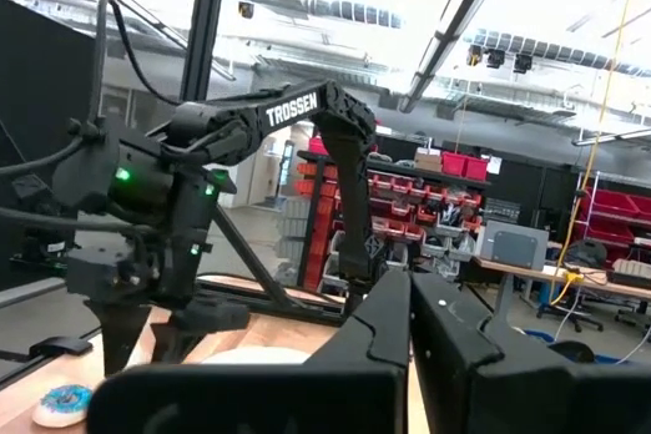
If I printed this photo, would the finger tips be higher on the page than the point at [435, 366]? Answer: yes
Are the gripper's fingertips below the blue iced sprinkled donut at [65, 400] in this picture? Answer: no
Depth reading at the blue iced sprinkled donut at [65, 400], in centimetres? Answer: 38.9 cm
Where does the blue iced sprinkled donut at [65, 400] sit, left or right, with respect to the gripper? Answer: left
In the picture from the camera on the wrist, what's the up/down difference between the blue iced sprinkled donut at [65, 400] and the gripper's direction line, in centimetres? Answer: down: 25.4 cm
